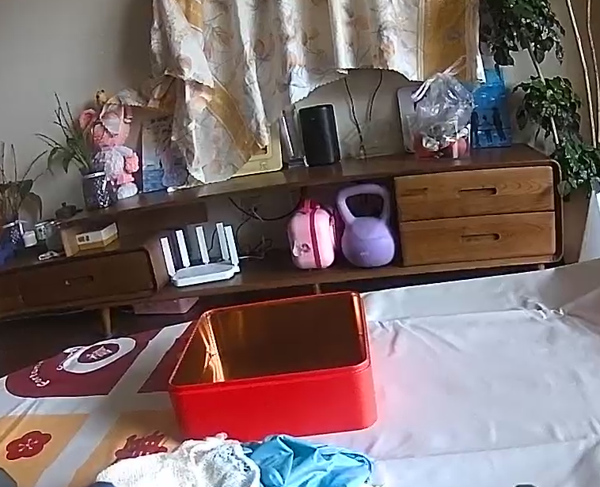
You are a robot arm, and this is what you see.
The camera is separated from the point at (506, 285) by 2.5 feet.
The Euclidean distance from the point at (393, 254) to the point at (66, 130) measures 4.4 feet.
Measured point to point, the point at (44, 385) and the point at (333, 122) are 5.0 feet apart.
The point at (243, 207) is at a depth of 7.2 feet.
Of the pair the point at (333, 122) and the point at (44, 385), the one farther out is the point at (333, 122).
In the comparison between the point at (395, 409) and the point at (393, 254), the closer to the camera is the point at (395, 409).
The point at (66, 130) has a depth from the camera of 7.2 feet.
